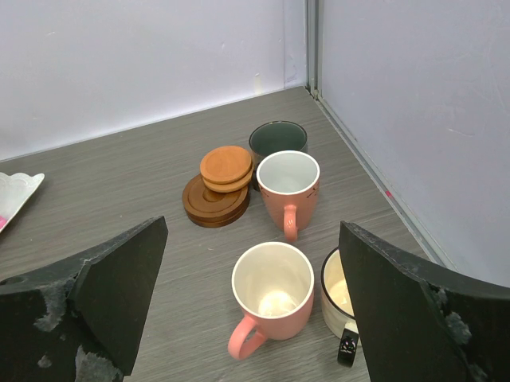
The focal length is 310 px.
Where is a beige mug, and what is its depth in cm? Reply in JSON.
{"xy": [330, 304], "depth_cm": 31.3}
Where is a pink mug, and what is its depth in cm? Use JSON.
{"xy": [273, 274], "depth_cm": 35.7}
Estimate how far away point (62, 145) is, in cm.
72.0
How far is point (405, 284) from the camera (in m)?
0.08
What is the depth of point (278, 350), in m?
0.36
